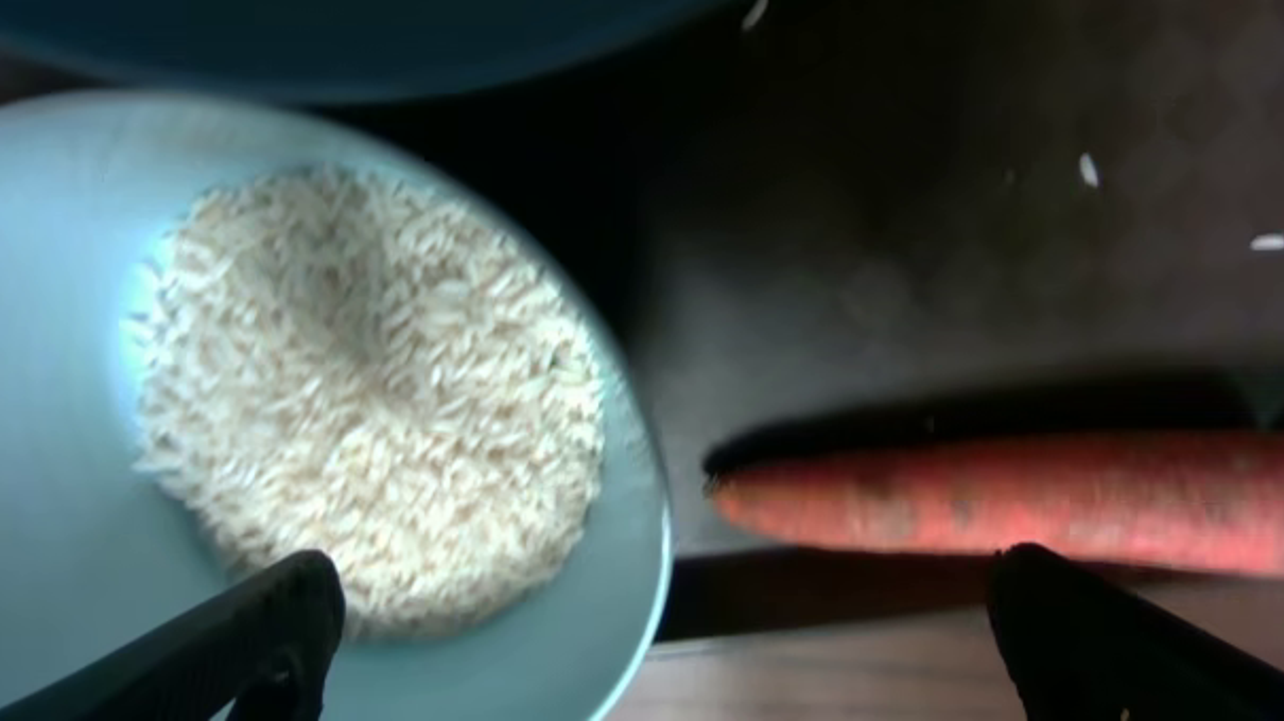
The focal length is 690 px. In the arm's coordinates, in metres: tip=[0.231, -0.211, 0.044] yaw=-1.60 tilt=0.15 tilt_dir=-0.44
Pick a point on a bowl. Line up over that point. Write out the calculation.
Bowl: at (60, 293)
Going straight down, the gripper lands at: (647, 424)
Gap right in the image ~ -0.101 m
Gap up in the image ~ 0.033 m
Image right, in the arm's axes = (cos(yaw), sin(yaw)) = (cos(-1.60), sin(-1.60)) = (-0.029, -1.000)
Image up, in the arm's axes = (-sin(yaw), cos(yaw)) = (1.000, -0.029)
Move = gap right * image right + gap up * image up = -0.101 * (-0.029, -1.000) + 0.033 * (1.000, -0.029) = (0.036, 0.100) m
Target = tip + move = (0.231, -0.211) + (0.036, 0.100) = (0.267, -0.111) m
Distance to move = sqrt(0.036**2 + 0.100**2) = 0.106 m
Lined up before moving (within 0.02 m)? 0.106 >= 0.02, so no
